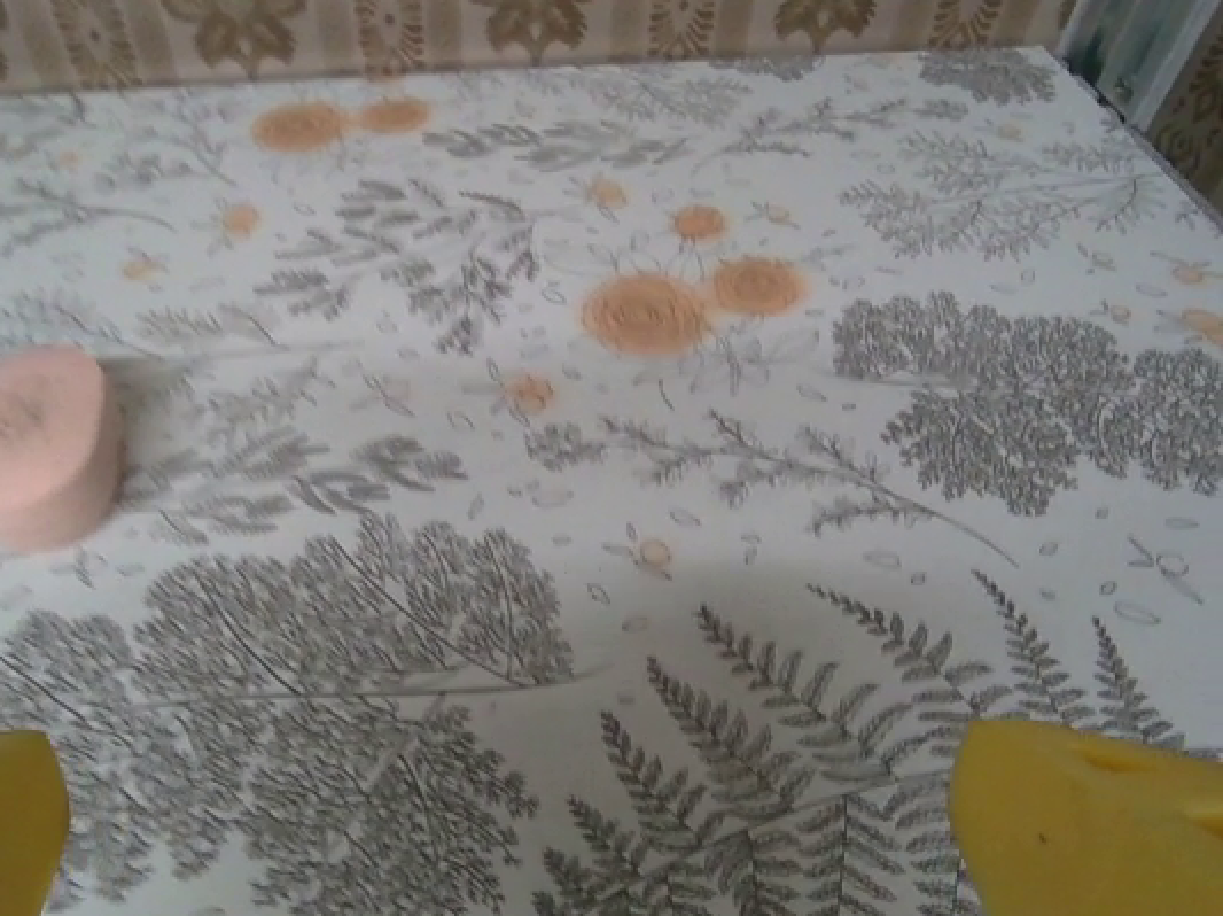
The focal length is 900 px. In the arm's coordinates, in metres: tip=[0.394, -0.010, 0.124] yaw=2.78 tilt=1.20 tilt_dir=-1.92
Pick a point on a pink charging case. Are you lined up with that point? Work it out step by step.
Pink charging case: at (35, 455)
Going straight down, the gripper lands: below the image
Offset right in the image ≈ -0.122 m
Offset up in the image ≈ 0.115 m
Image right, in the arm's axes = (cos(yaw), sin(yaw)) = (cos(2.78), sin(2.78)) = (-0.935, 0.354)
Image up, in the arm's axes = (-sin(yaw), cos(yaw)) = (-0.354, -0.935)
Move = offset right · image right + offset up · image up = -0.122 · (-0.935, 0.354) + 0.115 · (-0.354, -0.935) = (0.073, -0.151) m
New position = tip + move = (0.394, -0.010) + (0.073, -0.151) = (0.467, -0.161) m
Distance to move = √(0.073² + (-0.151)²) = 0.168 m
Lined up (within 0.02 m)? 0.168 ≥ 0.02, so no
